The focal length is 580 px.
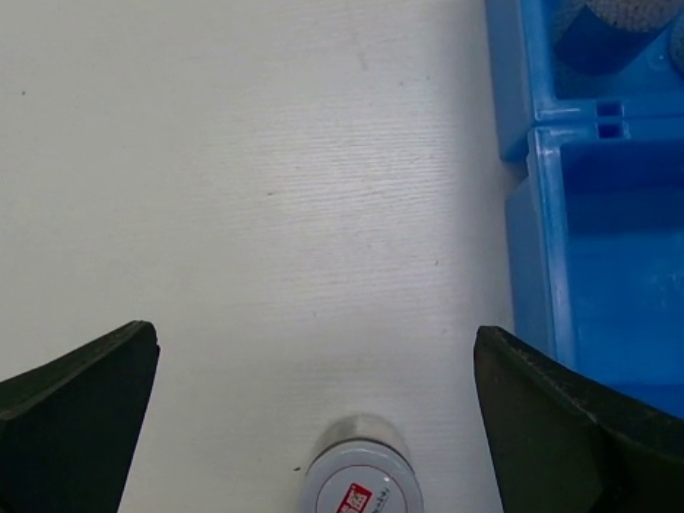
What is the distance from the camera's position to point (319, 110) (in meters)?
0.39

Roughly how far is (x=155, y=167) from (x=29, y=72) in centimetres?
11.7

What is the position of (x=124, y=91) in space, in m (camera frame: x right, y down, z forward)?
(-0.151, -0.115, 0.398)

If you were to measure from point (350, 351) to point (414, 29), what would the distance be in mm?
223

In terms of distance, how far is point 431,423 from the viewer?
367mm

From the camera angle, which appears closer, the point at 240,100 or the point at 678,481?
the point at 678,481

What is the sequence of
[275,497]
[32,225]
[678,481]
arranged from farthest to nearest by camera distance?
1. [32,225]
2. [275,497]
3. [678,481]

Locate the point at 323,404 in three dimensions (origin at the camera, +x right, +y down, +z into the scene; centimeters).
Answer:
(-1.2, 9.6, 37.0)

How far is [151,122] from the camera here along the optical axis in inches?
15.53

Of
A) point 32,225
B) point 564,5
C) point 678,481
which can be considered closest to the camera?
point 678,481

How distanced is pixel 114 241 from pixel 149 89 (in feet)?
0.35

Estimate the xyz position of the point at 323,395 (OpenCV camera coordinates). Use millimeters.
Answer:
(-12, 90, 371)

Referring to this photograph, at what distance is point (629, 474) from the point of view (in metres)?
0.07

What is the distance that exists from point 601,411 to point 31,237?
0.39m

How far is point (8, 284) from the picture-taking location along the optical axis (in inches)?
15.15

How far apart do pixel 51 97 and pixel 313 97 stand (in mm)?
184

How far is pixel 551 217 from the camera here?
270 millimetres

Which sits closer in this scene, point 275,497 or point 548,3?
point 275,497

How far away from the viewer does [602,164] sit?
310mm

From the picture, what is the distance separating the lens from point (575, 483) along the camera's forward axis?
0.281ft

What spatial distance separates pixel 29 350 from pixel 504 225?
32.8 cm

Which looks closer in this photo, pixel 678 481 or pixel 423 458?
pixel 678 481

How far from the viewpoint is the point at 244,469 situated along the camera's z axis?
367mm
